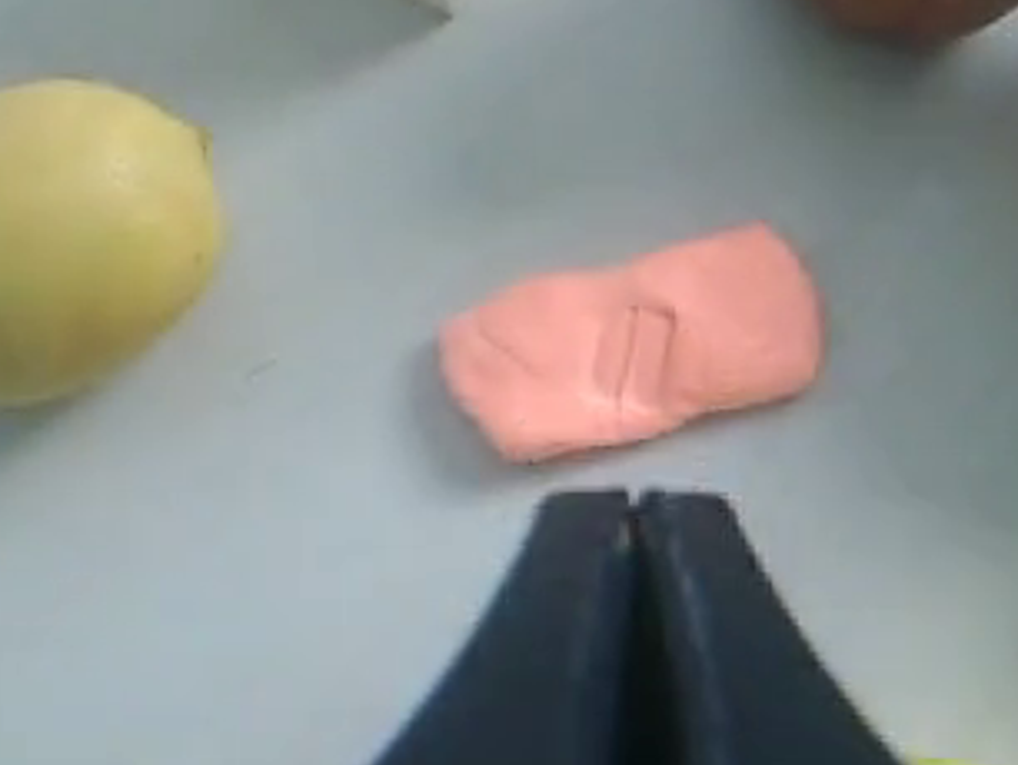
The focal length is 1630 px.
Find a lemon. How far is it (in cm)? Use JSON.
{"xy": [44, 227], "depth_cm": 30.3}
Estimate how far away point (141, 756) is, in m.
0.317
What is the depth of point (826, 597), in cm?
32.9
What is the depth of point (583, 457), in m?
0.340
